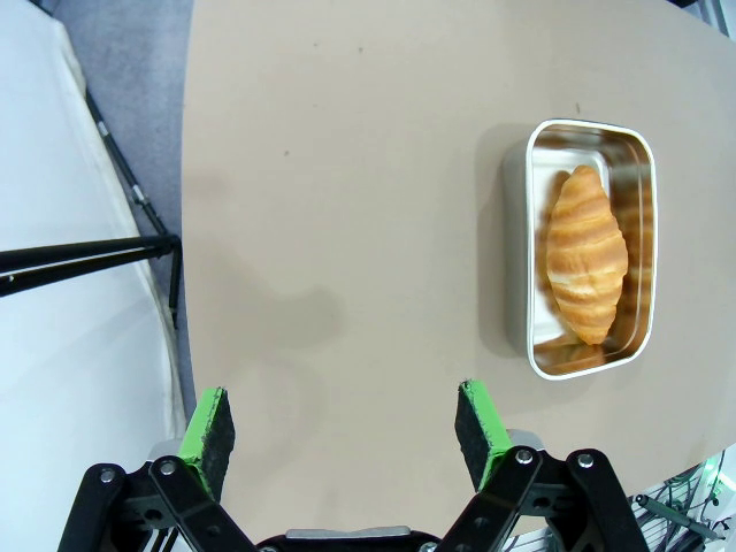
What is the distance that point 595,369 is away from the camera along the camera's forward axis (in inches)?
11.60

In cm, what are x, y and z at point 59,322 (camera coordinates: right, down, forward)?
(-59.0, 7.7, 64.2)

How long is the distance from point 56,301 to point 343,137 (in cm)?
70.6

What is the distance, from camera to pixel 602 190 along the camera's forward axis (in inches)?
11.43

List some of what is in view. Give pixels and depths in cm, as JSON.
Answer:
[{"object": "tin", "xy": [588, 125], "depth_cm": 25.6}, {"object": "croissant", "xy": [585, 269], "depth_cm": 28.5}]

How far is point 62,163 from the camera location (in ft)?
2.577

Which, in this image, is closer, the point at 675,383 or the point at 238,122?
the point at 238,122

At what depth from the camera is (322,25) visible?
270mm

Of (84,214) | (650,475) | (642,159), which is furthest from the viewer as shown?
(84,214)

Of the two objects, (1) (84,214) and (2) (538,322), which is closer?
(2) (538,322)

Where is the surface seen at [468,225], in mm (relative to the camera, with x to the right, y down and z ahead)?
(76, -43, 310)

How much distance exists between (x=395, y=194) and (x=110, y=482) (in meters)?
0.258

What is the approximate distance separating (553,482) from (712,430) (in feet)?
1.833

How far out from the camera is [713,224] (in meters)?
0.352

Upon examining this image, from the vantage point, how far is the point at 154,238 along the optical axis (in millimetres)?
833

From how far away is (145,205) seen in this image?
1.001 m

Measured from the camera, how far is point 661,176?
0.331 metres

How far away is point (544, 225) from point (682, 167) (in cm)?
19.6
